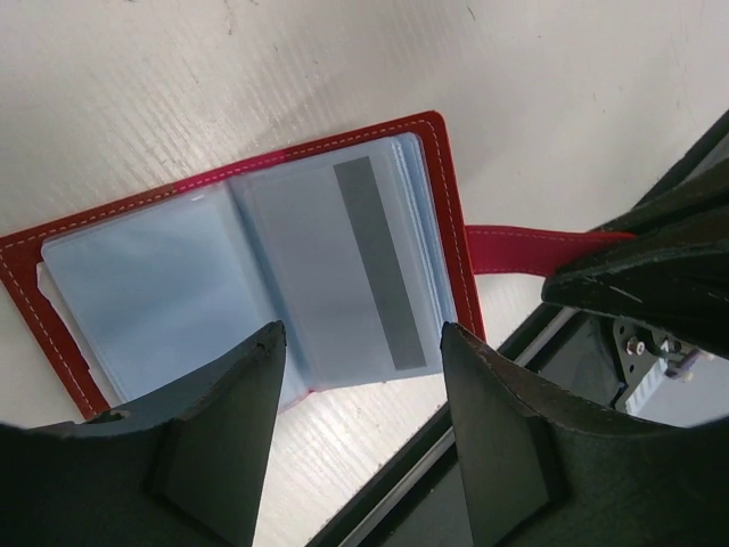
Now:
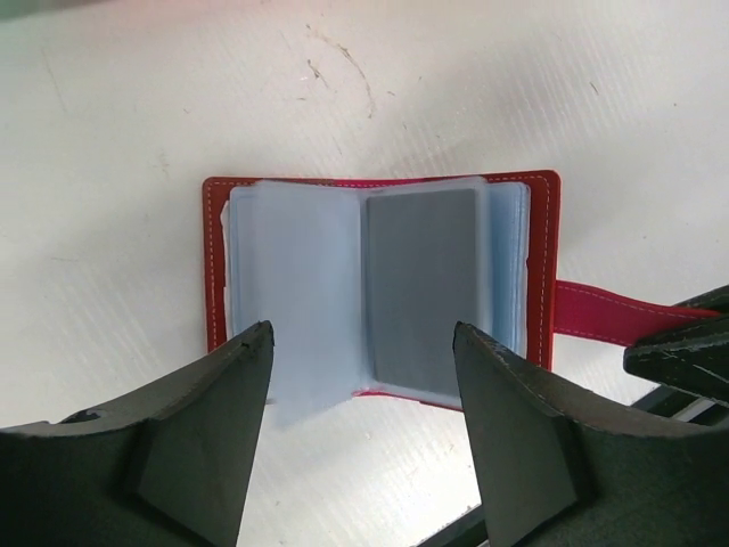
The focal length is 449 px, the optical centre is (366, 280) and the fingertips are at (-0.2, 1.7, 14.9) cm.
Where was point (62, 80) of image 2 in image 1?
out of view
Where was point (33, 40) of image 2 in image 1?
out of view
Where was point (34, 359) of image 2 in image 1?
out of view
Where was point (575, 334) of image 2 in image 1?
[494, 272]
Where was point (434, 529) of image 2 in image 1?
[349, 495]
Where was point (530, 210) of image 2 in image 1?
[424, 160]
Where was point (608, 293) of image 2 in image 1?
[522, 229]
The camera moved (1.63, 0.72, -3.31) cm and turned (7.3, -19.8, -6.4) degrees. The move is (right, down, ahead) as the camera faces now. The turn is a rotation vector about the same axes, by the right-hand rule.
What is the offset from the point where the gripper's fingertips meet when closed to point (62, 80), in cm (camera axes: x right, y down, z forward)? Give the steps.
Match in image 1: out of view, so can't triangulate
Depth ≈ 17.9 cm
Right of the camera ≈ -12.3 cm
Down from the camera ≈ -8.1 cm
From the fingertips = (right, down, depth) − fingertips = (-12.3, -8.1, 17.9) − (-0.2, 1.7, 14.9) = (-12.1, -9.8, 3.0) cm
If I closed now, would that point be between the fingertips? no
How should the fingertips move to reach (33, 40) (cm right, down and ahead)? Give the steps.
Match in image 1: out of view, so can't triangulate
Depth ≈ 17.5 cm
Right of the camera ≈ -13.2 cm
Down from the camera ≈ -9.5 cm
From the fingertips = (right, down, depth) − fingertips = (-13.2, -9.5, 17.5) − (-0.2, 1.7, 14.9) = (-13.0, -11.2, 2.6) cm
If I closed now, would that point be between the fingertips? no
